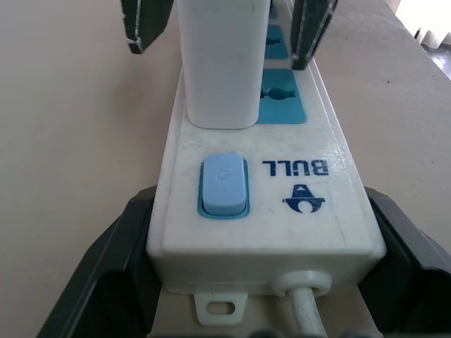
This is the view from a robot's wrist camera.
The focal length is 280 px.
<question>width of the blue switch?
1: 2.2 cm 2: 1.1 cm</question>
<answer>2</answer>
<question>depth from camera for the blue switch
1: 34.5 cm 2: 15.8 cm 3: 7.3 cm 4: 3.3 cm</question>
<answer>3</answer>
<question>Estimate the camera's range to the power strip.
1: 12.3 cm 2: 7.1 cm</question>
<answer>2</answer>
